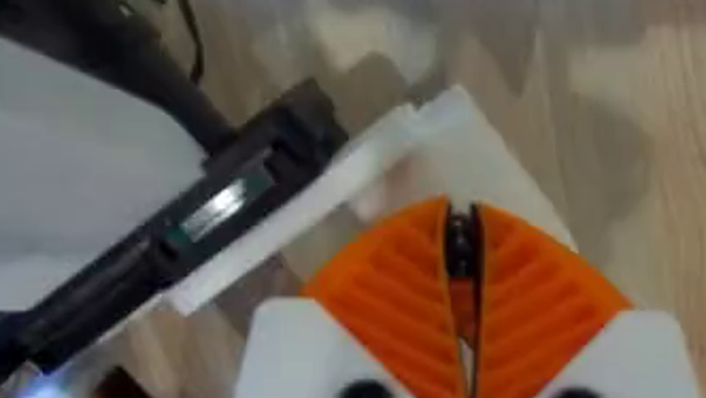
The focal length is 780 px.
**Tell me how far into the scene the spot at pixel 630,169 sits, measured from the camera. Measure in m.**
approximately 0.359 meters

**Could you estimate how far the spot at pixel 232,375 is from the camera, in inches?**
approximately 16.5 inches

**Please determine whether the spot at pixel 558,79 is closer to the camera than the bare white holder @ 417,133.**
no

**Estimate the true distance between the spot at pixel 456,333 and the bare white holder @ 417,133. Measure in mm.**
approximately 50 millimeters

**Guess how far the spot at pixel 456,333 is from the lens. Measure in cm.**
approximately 16.2 centimeters

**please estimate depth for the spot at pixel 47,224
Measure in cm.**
approximately 16.6 centimeters

